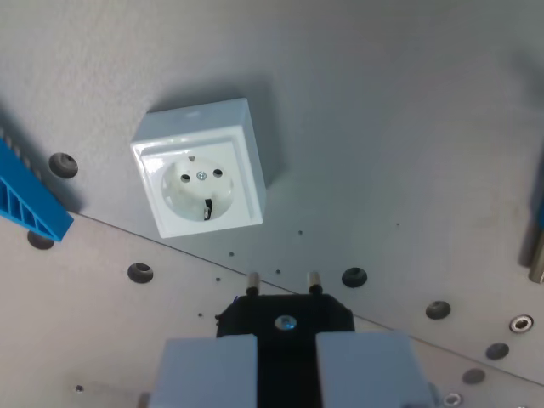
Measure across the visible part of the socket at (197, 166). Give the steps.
True span ≈ 7.3 cm
Edges: (188, 107), (208, 231)
Span in pixels = sqrt((208 - 188)^2 + (231 - 107)^2) = 126 px
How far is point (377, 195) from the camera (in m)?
0.335
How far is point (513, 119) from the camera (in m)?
0.312
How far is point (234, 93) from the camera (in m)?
0.304
